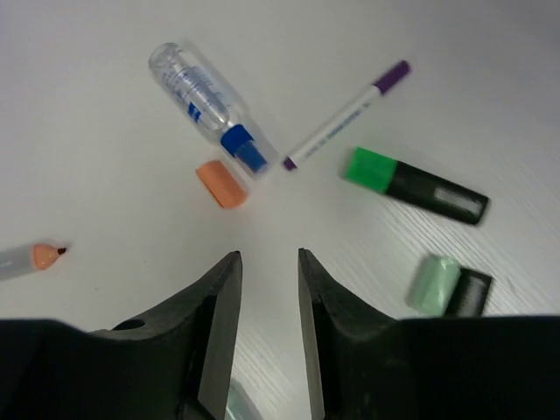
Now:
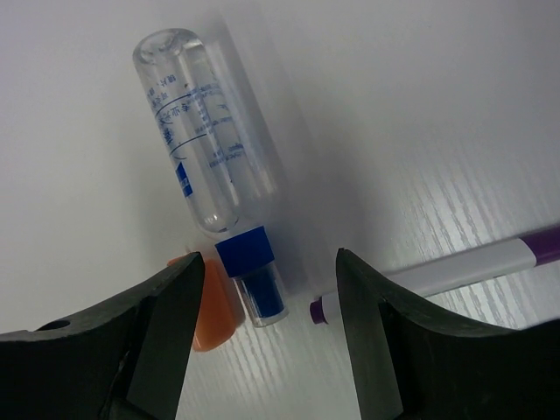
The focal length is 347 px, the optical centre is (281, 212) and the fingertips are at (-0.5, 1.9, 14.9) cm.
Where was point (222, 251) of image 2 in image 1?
[224, 141]
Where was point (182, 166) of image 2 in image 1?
[192, 103]
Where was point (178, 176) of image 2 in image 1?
[190, 110]
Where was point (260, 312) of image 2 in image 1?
[254, 170]
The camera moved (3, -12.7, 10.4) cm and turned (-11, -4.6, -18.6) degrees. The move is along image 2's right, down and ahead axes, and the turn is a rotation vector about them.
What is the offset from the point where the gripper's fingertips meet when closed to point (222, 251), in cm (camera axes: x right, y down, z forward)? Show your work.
Same point in image 1: (224, 141)
Lens distortion: small
Corrected for the turn = (224, 141) rotated by (11, 4.6, 18.6) degrees = (287, 59)
Disparity in y = 59 - 251 = -192 px
Pixels from centre = 59 - 212 = -153 px
Depth = (focal length * move down - pixels from centre * move ahead) / disparity = (347 * (-12.7) - (-153) * 10.4) / (-192) = (-4406.9 - (-1591.2)) / (-192) = -2815.7 / (-192) = 14.7 cm
Right of the camera = (x - centre x) * depth / focal length = (222 - 281) * 14.7 / 347 = -2.5 cm
Down from the camera = (y - centre y) * depth / focal length = (251 - 212) * 14.7 / 347 = 1.7 cm
Offset = (right, down, depth) - fingertips = (-2.5, 1.7, 14.7) - (-0.5, 1.9, 14.9) = (-2.0, -0.2, -0.2) cm
Would the fingertips close on that exact spot? yes
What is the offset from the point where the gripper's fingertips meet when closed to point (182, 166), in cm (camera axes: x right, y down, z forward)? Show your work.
Same point in image 1: (192, 103)
Lens distortion: small
Corrected for the turn = (192, 103) rotated by (11, 4.6, 18.6) degrees = (267, 6)
Disparity in y = 6 - 166 = -160 px
Pixels from centre = 6 - 212 = -206 px
Depth = (focal length * move down - pixels from centre * move ahead) / disparity = (347 * (-12.7) - (-206) * 10.4) / (-160) = (-4406.9 - (-2142.4)) / (-160) = -2264.5 / (-160) = 14.2 cm
Right of the camera = (x - centre x) * depth / focal length = (182 - 281) * 14.2 / 347 = -4.1 cm
Down from the camera = (y - centre y) * depth / focal length = (166 - 212) * 14.2 / 347 = -1.9 cm
Offset = (right, down, depth) - fingertips = (-4.1, -1.9, 14.2) - (-0.5, 1.9, 14.9) = (-3.6, -3.8, -0.7) cm
Would the fingertips close on that exact spot? no
